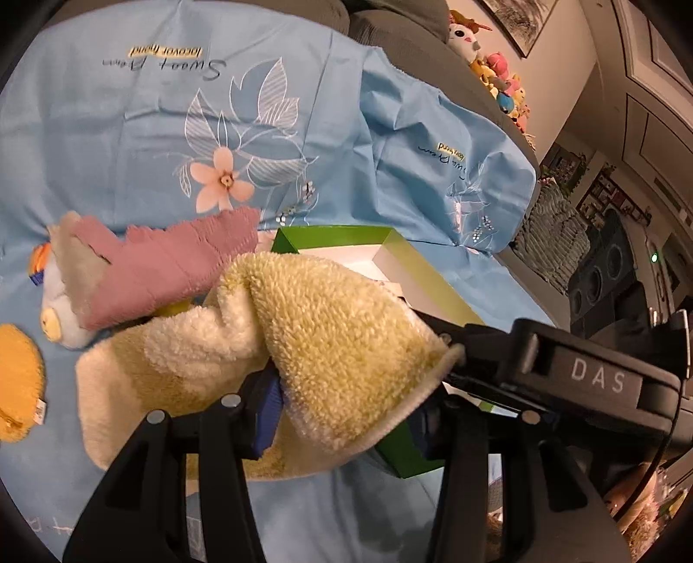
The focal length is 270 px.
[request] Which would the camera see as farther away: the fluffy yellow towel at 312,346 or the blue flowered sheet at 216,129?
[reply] The farther one is the blue flowered sheet.
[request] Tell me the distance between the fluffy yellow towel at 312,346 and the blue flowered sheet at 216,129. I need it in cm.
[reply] Straight line: 30.6 centimeters.
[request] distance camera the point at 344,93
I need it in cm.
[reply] Looks like 30.8 centimeters.
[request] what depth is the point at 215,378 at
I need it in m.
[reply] The point at 215,378 sits about 0.108 meters away.
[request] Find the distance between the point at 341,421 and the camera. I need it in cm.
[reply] It's 8.0 centimeters away.
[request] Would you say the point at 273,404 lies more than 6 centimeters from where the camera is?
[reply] Yes.
